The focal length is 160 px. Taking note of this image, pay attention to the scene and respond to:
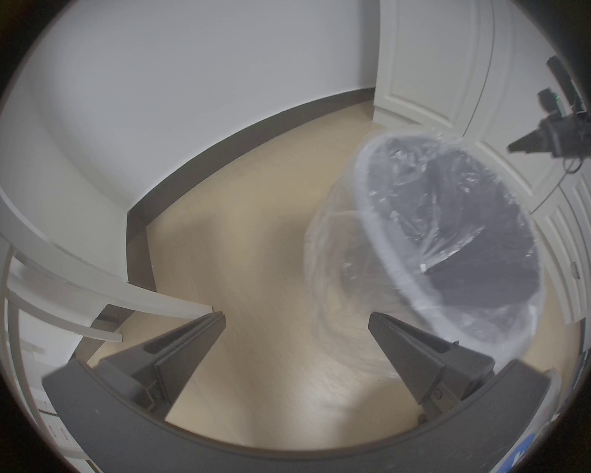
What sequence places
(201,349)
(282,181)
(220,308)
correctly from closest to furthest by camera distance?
1. (201,349)
2. (220,308)
3. (282,181)

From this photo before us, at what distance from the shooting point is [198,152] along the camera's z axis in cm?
44.8

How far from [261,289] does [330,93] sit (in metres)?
0.881

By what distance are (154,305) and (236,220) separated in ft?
0.937

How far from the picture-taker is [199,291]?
0.327 m

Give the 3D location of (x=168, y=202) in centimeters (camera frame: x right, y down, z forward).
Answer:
(-45.6, -12.6, 47.3)

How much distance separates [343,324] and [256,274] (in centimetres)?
20.0

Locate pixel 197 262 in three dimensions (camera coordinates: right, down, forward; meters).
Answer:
(-0.248, 0.065, 0.363)

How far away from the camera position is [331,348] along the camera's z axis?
0.807 feet

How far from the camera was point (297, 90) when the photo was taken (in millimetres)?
500

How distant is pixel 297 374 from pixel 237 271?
24.3 cm

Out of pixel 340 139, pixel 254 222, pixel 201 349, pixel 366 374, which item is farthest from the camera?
pixel 340 139

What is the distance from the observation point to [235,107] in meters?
0.422

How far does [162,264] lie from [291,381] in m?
0.444

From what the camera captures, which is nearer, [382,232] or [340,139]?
[382,232]

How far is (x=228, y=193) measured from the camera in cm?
46.7

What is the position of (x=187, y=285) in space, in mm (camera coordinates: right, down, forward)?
(-265, 119, 337)

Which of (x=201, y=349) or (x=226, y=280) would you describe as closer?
(x=201, y=349)

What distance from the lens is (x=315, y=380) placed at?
221 mm

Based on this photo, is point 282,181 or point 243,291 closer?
point 243,291

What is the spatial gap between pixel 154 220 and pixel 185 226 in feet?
0.614

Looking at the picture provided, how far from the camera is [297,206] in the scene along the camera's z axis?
0.408 meters

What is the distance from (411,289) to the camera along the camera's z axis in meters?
0.084
